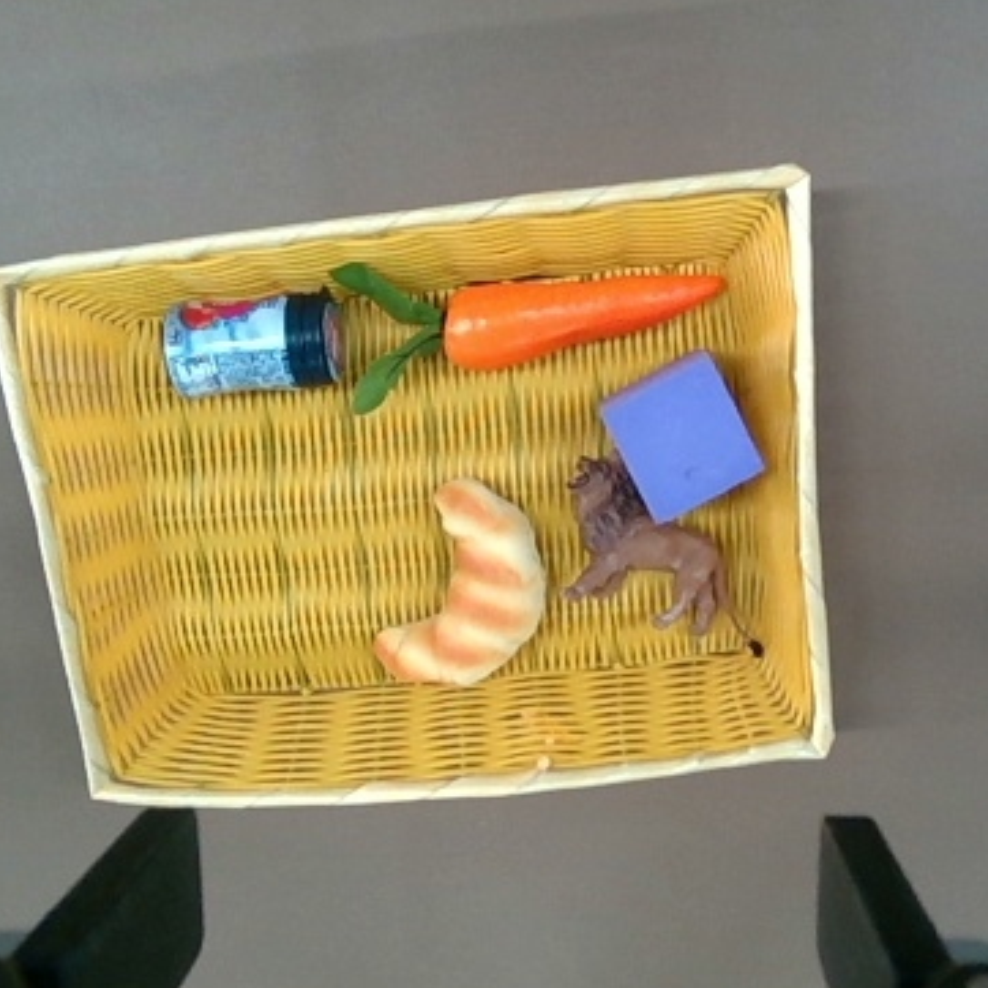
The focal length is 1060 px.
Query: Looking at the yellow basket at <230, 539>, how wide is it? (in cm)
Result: 38.4 centimetres
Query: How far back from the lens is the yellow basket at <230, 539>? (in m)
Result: 0.581 metres
